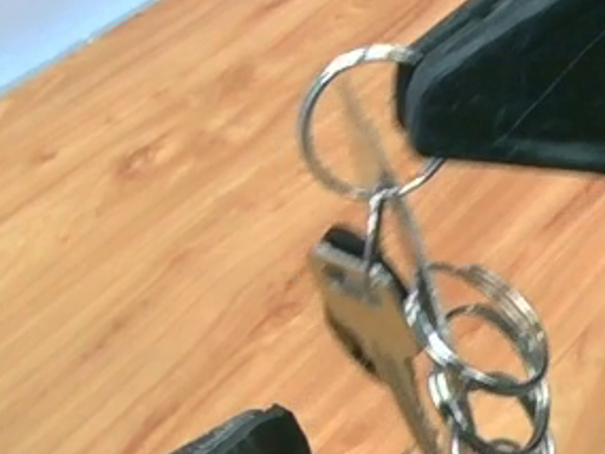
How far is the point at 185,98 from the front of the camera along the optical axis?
0.80m

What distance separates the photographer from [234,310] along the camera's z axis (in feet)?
2.05

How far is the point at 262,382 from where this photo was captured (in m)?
0.58

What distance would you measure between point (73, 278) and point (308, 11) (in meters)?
0.34

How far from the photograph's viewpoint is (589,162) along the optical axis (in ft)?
0.43

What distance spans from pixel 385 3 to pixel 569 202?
11.88 inches

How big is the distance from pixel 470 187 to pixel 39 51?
0.40m

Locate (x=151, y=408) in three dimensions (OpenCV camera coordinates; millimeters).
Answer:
(-87, 109, 582)

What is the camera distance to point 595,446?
0.50 metres

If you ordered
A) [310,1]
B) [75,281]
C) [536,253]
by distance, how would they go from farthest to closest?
[310,1] → [75,281] → [536,253]

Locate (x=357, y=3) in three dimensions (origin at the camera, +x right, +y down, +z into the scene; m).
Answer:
(0.053, -0.200, 0.864)

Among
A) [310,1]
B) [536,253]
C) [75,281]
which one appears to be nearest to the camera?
[536,253]

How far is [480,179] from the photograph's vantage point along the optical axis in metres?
0.68

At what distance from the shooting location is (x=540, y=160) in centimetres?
13.1

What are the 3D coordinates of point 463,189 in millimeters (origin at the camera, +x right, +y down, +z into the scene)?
(117, -28, 673)

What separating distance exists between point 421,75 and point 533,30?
0.02m

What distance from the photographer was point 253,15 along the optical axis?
872 millimetres

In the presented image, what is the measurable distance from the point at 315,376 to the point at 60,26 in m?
0.44

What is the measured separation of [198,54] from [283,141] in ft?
0.47

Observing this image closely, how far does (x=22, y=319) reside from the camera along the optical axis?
0.65 meters

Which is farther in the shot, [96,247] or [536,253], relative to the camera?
[96,247]
